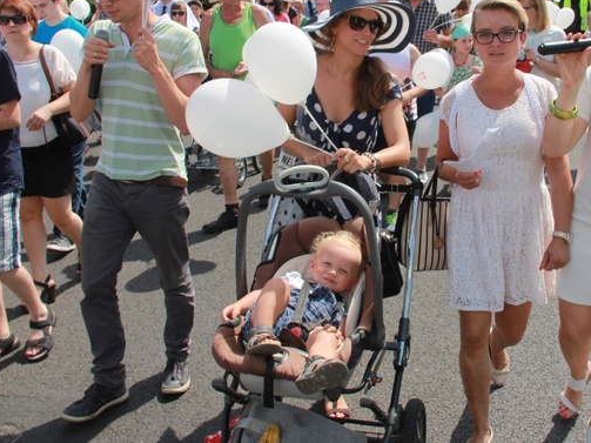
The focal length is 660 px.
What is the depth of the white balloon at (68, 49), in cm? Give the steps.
Opposite edges: (52, 37), (79, 69)
True span ≈ 33.4 cm
Apparent span = √((79 − 52)² + (69 − 37)²) = 42 px
Depth = focal length × true span / apparent span = 660 × 33.4 / 42 = 524.9 cm
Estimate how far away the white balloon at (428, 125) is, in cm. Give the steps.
Opposite edges: (437, 107), (432, 147)
True span ≈ 34.4 cm
Apparent span = √((437 − 432)² + (147 − 107)²) = 40 px
Depth = focal length × true span / apparent span = 660 × 34.4 / 40 = 567.6 cm
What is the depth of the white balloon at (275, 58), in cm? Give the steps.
Opposite edges: (279, 22), (279, 103)
True span ≈ 29.8 cm
Apparent span = 103 − 22 = 81 px
Depth = focal length × true span / apparent span = 660 × 29.8 / 81 = 242.8 cm
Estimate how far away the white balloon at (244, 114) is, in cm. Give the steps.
Opposite edges: (185, 122), (286, 122)
True span ≈ 36.1 cm
Apparent span = 286 − 185 = 101 px
Depth = focal length × true span / apparent span = 660 × 36.1 / 101 = 235.9 cm
